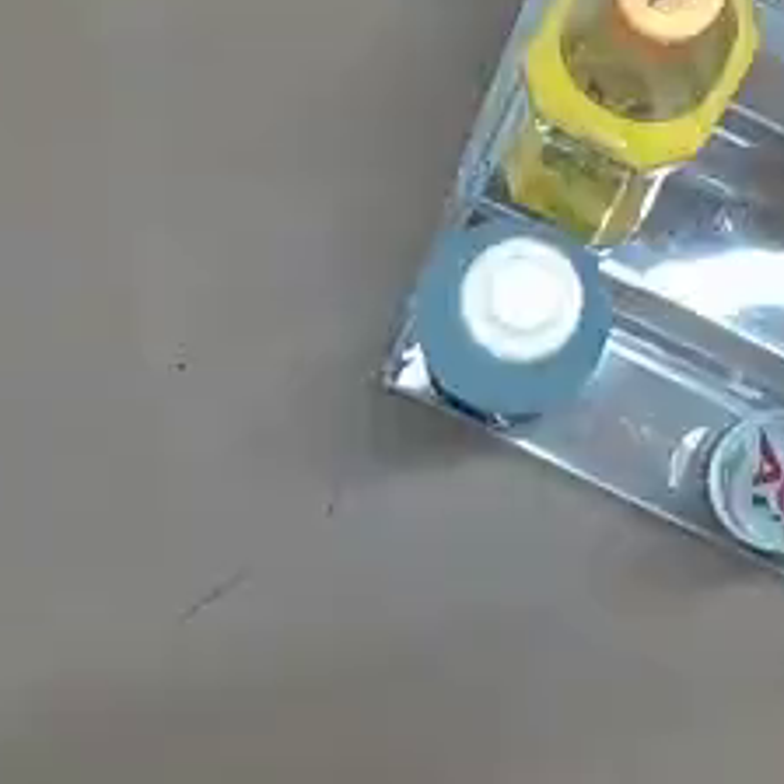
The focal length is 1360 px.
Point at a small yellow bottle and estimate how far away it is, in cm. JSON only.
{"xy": [642, 54], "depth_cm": 35.8}
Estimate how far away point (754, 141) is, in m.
0.574
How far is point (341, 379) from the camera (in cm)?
66.2
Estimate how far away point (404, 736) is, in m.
0.669
